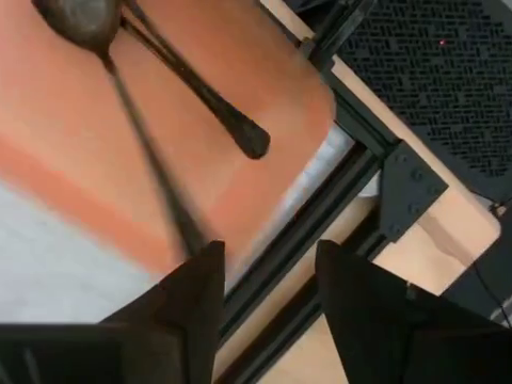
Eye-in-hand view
**Question:** With x increasing rightward, is the step dx from the orange bin near (5, 91) to the image centre positive?
**Answer:** Yes

**Question:** If this photo were printed and then turned round through a full circle, which side would the orange bin near (5, 91) be on, right or left?
**Answer:** Left

